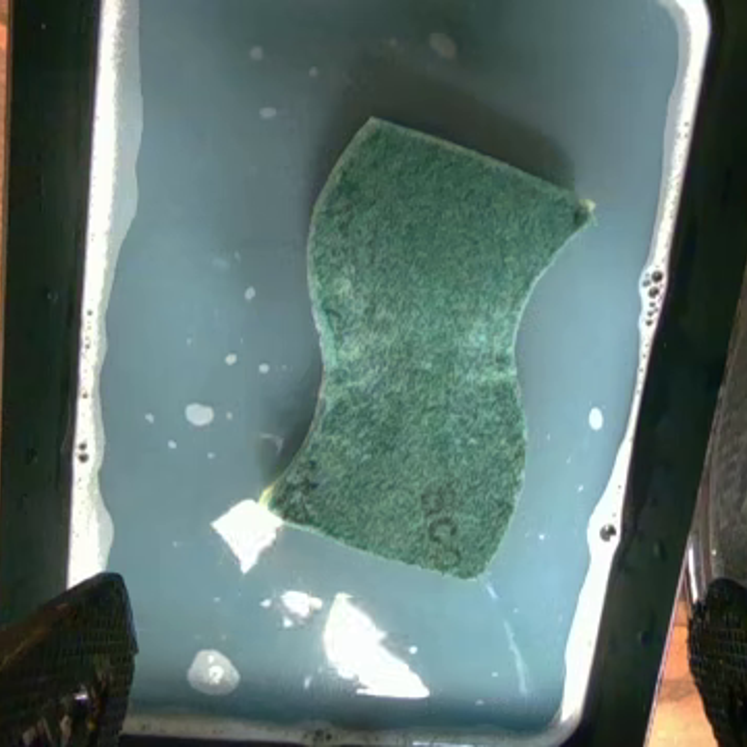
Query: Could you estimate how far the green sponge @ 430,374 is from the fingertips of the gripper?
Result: The green sponge @ 430,374 is 100 mm away.
